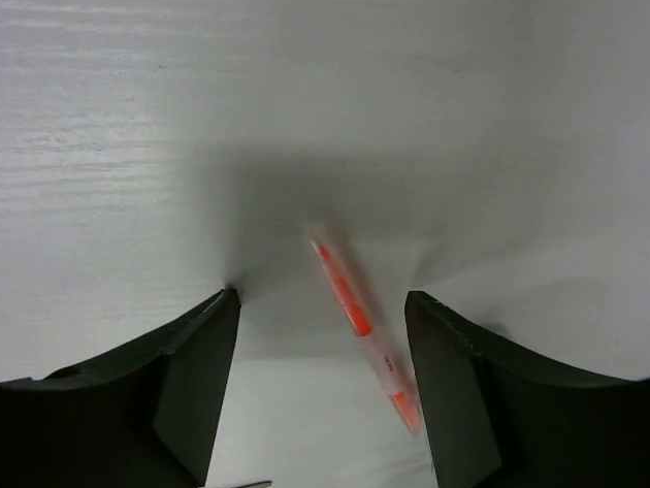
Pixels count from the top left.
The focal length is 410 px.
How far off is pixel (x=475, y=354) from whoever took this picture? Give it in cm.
9

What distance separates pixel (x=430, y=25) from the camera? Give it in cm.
10

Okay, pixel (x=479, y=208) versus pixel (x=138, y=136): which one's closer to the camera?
pixel (x=138, y=136)

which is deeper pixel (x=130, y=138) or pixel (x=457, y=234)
pixel (x=457, y=234)

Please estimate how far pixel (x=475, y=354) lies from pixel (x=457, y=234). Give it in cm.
6

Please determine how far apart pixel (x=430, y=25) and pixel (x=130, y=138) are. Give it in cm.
8

